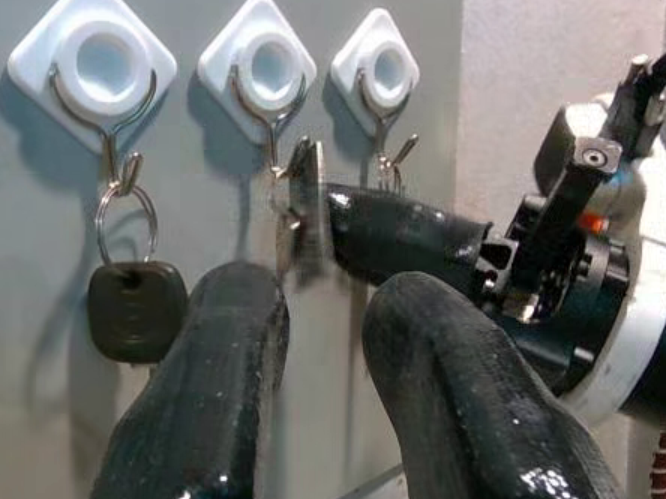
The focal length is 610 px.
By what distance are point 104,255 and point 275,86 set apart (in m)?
0.085

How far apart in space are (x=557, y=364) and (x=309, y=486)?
0.468ft

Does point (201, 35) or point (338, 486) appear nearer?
point (201, 35)

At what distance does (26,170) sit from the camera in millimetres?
168

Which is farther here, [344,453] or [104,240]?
[344,453]

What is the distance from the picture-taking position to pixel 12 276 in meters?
0.170

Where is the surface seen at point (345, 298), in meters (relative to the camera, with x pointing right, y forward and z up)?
(0.005, 0.271, -0.022)

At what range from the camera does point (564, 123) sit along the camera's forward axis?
0.226 metres

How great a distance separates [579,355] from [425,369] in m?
0.124

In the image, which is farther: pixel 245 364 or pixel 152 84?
pixel 152 84

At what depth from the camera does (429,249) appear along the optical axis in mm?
202

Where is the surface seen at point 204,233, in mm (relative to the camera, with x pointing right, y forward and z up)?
(-45, 214, 6)

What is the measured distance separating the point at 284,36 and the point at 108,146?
2.98 inches

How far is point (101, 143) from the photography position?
0.181 m

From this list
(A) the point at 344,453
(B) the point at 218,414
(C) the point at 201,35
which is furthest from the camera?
(A) the point at 344,453

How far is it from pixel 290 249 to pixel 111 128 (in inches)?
3.05

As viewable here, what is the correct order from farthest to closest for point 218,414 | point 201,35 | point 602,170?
point 201,35 > point 602,170 > point 218,414

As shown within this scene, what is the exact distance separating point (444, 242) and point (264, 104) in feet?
0.256

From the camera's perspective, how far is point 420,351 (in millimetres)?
81

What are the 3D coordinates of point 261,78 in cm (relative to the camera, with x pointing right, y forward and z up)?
(-2.5, 21.4, 6.0)

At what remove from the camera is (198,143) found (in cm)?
20.6

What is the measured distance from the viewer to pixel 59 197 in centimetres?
17.6

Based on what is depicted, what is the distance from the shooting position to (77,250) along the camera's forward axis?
18.2cm
